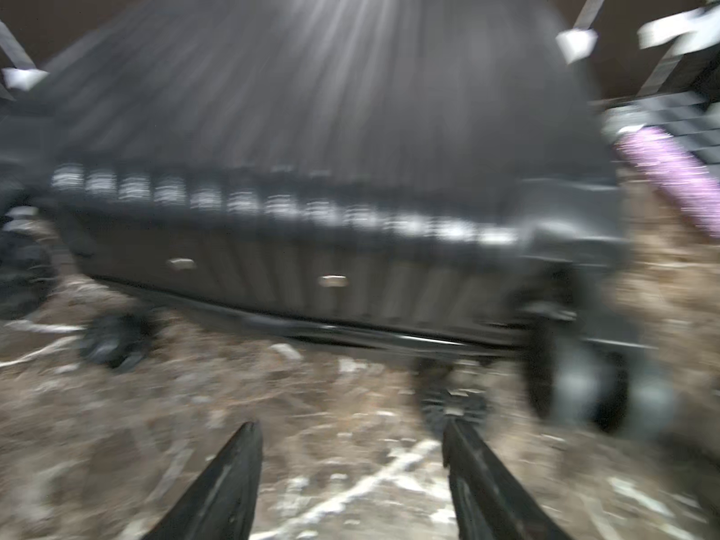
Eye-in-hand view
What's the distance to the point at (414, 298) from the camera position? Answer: 17.8 centimetres
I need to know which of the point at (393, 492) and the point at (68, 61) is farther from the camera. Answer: The point at (393, 492)
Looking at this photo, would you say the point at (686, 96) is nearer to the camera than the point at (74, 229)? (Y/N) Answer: N
